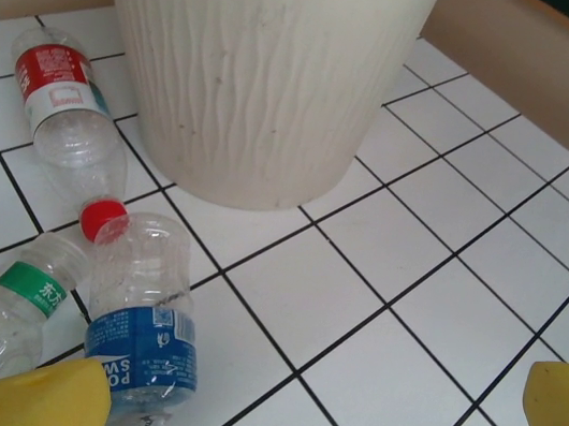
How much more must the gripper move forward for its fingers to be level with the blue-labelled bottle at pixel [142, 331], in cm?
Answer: 11.8
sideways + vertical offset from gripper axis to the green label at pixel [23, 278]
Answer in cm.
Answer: left by 17.7, then down by 7.0
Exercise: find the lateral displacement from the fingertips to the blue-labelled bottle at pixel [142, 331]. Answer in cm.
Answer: left by 9.7
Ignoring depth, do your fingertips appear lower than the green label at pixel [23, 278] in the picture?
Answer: yes
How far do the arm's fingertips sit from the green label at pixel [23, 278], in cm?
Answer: 24.0
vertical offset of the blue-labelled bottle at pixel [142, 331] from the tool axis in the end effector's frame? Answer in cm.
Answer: down by 8.6
